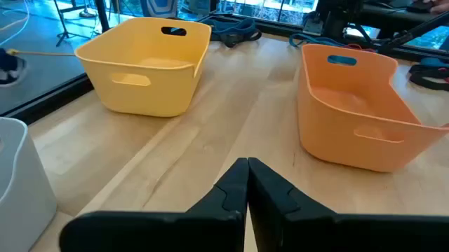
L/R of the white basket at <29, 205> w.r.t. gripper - left
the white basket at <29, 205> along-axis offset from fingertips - 2 centimetres
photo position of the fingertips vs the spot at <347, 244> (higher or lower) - higher
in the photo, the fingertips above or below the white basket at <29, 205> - above
